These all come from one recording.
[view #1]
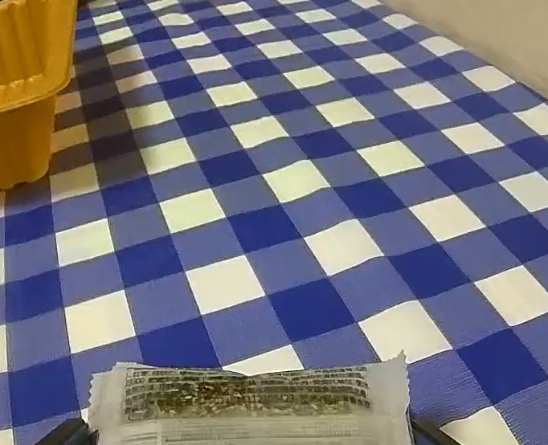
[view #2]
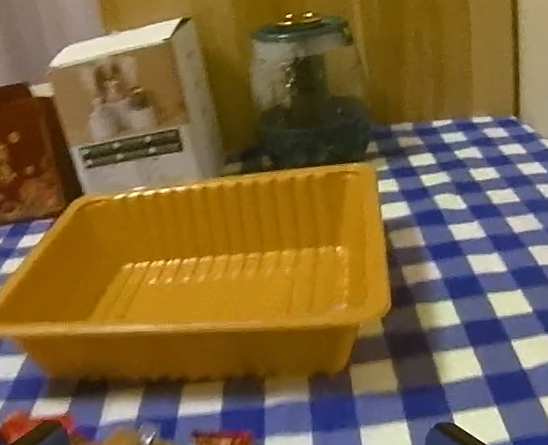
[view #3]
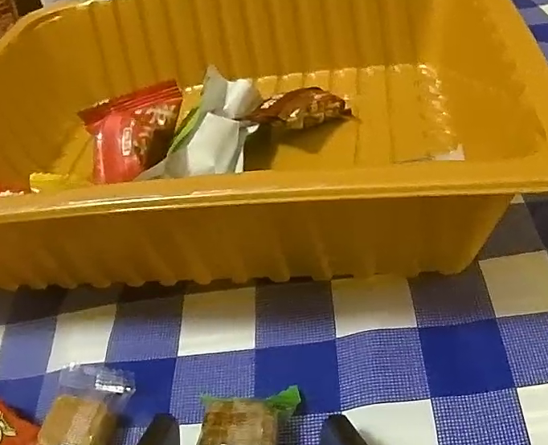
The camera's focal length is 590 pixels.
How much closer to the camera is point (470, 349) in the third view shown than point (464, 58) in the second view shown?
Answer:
21.4 inches
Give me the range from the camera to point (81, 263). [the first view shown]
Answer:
About 10.7 inches
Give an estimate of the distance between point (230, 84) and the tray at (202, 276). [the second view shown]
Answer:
About 11.9 inches
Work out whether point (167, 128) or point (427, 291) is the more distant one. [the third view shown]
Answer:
Point (167, 128)
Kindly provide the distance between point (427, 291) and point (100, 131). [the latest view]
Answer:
About 6.1 inches
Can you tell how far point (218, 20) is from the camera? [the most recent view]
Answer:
About 13.1 inches
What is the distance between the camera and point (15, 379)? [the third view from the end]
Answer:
About 8.6 inches
